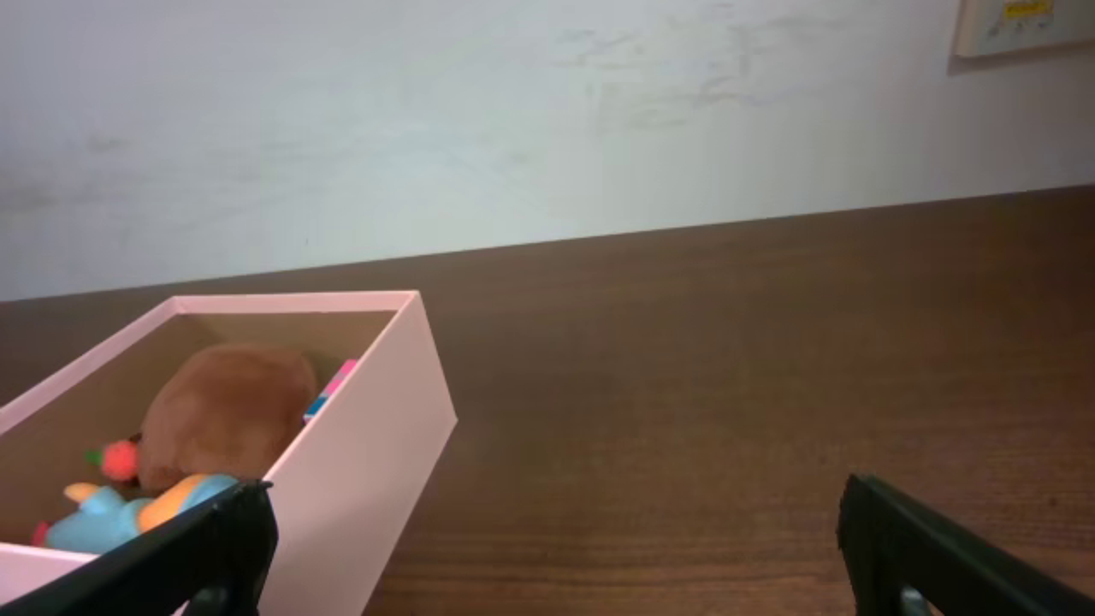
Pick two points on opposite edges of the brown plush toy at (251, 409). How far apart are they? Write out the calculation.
Real span ≈ 9.5 cm
Opposite edges: (144, 422), (310, 403)
Span in the image = √((310 - 144)² + (422 - 403)²) = 167 px
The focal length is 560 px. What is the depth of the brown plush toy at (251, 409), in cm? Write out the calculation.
Depth = focal length × real span / span in the image = 560 × 9.5 / 167 = 31.9 cm
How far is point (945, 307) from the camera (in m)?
0.417
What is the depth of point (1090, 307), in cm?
39.1
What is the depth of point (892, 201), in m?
0.599
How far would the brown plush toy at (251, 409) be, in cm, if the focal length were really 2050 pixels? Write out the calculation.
Depth = focal length × real span / span in the image = 2050 × 9.5 / 167 = 116.6 cm
